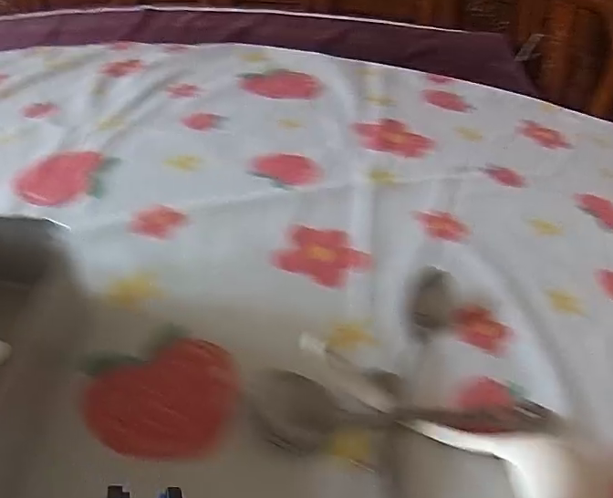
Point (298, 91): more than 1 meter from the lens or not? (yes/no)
no
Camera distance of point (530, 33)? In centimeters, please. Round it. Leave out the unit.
107
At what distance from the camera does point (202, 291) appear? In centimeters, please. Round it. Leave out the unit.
32
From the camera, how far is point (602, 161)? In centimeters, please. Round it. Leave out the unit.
53
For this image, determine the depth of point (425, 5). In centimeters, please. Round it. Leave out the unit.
115
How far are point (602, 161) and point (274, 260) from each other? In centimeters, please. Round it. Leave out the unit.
39
